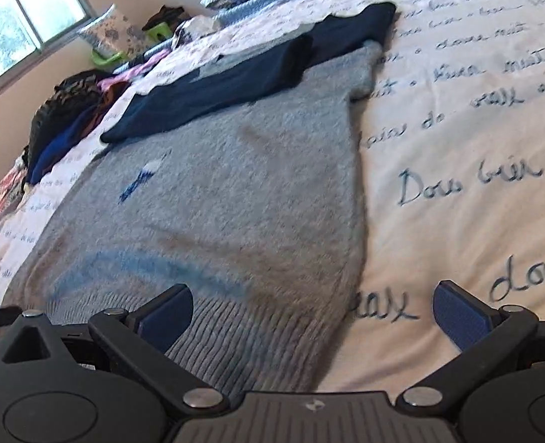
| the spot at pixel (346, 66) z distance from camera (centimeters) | 33.5 |
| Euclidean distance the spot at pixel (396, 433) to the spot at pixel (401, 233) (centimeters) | 13.6 |
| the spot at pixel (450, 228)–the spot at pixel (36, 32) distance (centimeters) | 284.2 |
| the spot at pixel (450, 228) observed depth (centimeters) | 16.0 |
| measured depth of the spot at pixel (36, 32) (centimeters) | 198.6 |
